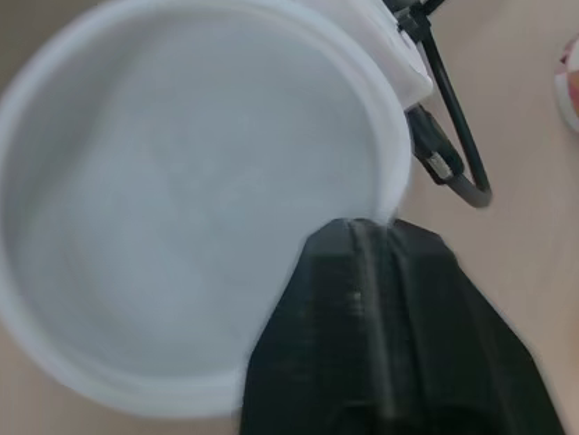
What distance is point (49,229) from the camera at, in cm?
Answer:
10.7 cm
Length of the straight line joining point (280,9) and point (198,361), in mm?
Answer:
68 mm
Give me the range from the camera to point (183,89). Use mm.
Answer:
112 mm
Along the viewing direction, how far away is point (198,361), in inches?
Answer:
4.2 in
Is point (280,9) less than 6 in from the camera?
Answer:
yes
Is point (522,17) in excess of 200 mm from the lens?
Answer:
yes
